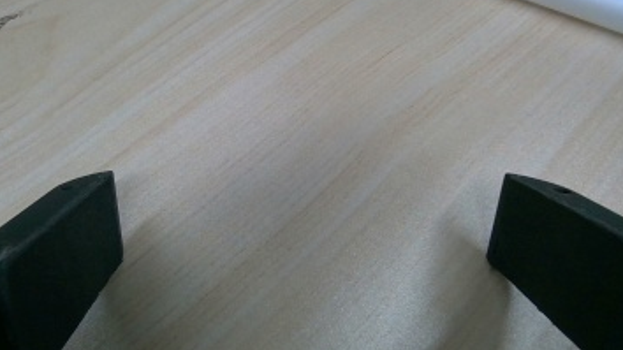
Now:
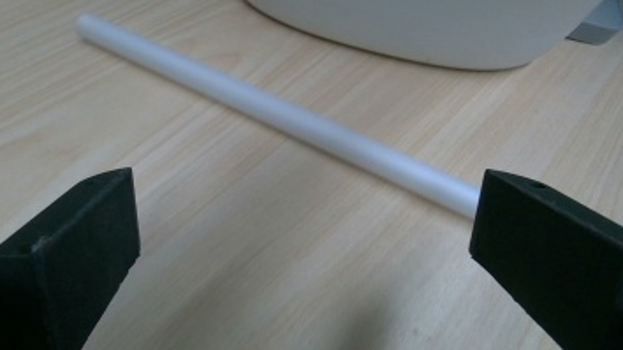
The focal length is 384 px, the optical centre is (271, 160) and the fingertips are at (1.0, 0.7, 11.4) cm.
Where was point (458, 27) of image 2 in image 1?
out of view
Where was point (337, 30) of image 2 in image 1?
out of view
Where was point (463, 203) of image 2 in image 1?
[607, 13]
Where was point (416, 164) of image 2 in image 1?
out of view
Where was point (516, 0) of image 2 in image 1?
out of view
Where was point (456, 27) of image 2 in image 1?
out of view
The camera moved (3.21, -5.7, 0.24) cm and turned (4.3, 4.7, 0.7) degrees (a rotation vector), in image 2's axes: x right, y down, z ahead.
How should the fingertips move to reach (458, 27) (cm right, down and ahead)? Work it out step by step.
In image 1: out of view, so can't triangulate
Estimated depth ≈ 16.1 cm
Right of the camera = (x - centre x) * depth / focal length = (458 - 271) * 16.1 / 384 = 7.8 cm
Down from the camera = (y - centre y) * depth / focal length = (27 - 160) * 16.1 / 384 = -5.6 cm
Offset = (right, down, depth) - fingertips = (7.8, -5.6, 16.1) - (1.0, 0.7, 11.4) = (6.8, -6.3, 4.7) cm
If I closed now, would that point be between the fingertips? no
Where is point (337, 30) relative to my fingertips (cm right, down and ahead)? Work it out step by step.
In image 1: out of view, so can't triangulate
Estimated depth ≈ 17.7 cm
Right of the camera = (x - centre x) * depth / focal length = (337 - 271) * 17.7 / 384 = 3.0 cm
Down from the camera = (y - centre y) * depth / focal length = (30 - 160) * 17.7 / 384 = -6.0 cm
Offset = (right, down, depth) - fingertips = (3.0, -6.0, 17.7) - (1.0, 0.7, 11.4) = (2.0, -6.7, 6.3) cm
If I closed now, would that point be between the fingertips? no
